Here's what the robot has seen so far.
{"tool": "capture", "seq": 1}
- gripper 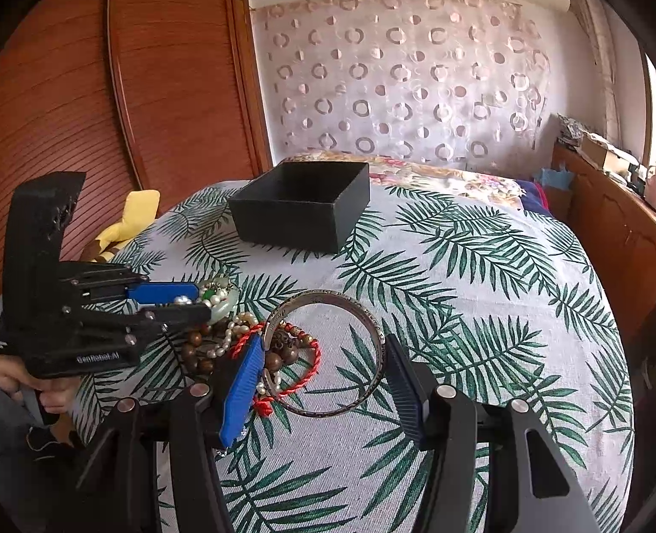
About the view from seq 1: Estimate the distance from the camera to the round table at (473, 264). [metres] 0.230
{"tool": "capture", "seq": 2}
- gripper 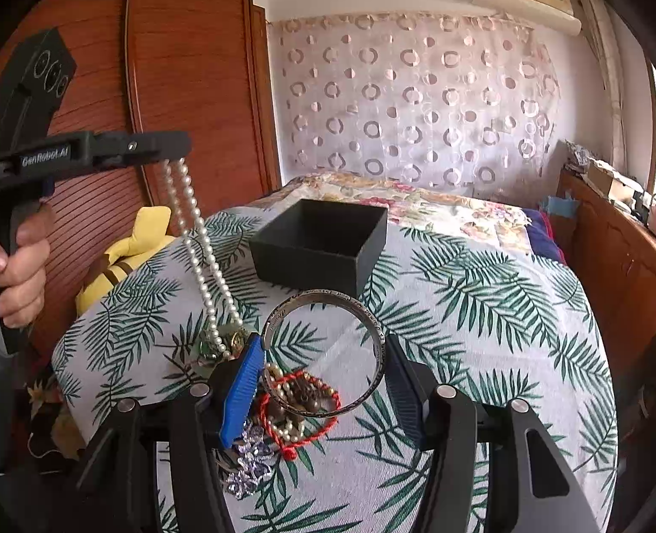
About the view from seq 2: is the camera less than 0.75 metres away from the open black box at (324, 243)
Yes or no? yes
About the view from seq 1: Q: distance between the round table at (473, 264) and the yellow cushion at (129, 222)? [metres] 0.752
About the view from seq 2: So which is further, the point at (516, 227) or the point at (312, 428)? point at (516, 227)
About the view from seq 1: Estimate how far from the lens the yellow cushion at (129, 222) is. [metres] 0.545
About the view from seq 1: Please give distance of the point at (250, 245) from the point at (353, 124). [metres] 2.010
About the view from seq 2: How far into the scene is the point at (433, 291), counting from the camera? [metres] 0.277
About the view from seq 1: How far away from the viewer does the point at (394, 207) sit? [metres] 0.330
